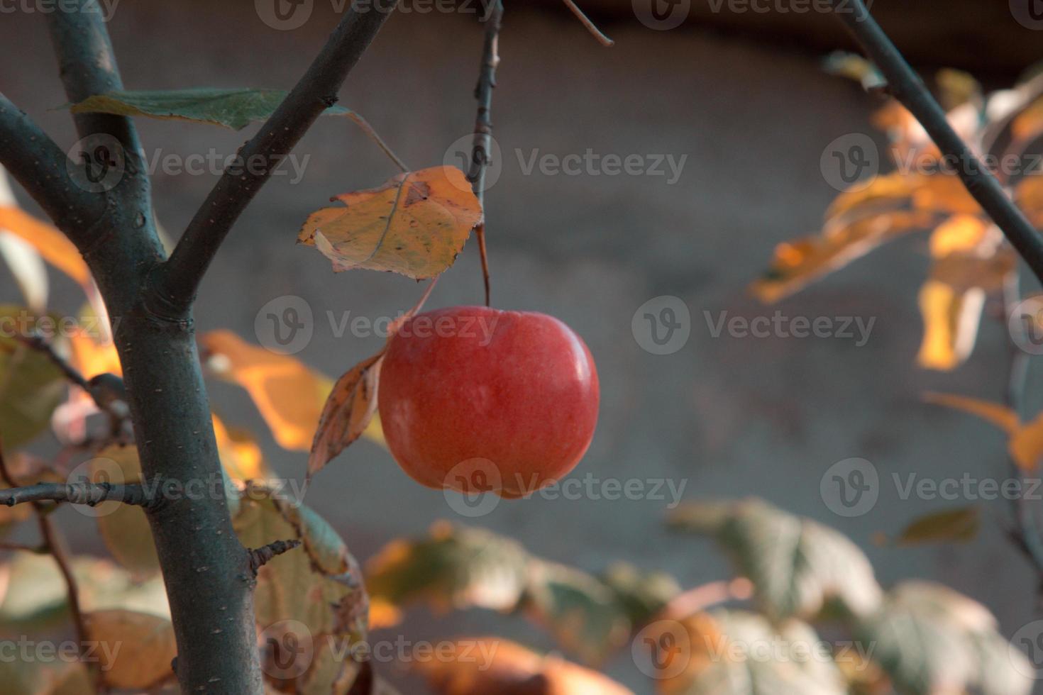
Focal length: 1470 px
Input: Work out how long the orange leaf at (352, 400) is.
[A] 1 cm [B] 8 cm [C] 2 cm [D] 4 cm
Output: [B] 8 cm
Input: How much does the green leaf at (194, 104) measure along its longest side?
[A] 36 cm [B] 8 cm [C] 13 cm [D] 22 cm
Output: [B] 8 cm
Input: For my lab report, what is the width of the red apple?
[A] 12 cm [B] 7 cm [C] 20 cm [D] 4 cm
Output: [B] 7 cm
Input: From the camera, how far is the green leaf at (194, 104)?
[A] 42 cm [B] 177 cm [C] 363 cm [D] 86 cm
Output: [A] 42 cm
